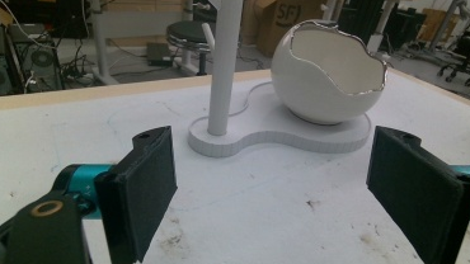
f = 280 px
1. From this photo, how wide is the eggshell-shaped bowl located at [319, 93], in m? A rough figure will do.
0.12 m
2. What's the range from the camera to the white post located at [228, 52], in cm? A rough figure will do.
24 cm
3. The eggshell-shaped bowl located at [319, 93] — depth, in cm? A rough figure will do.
29 cm
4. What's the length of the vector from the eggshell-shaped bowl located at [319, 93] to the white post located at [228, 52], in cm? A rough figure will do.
11 cm
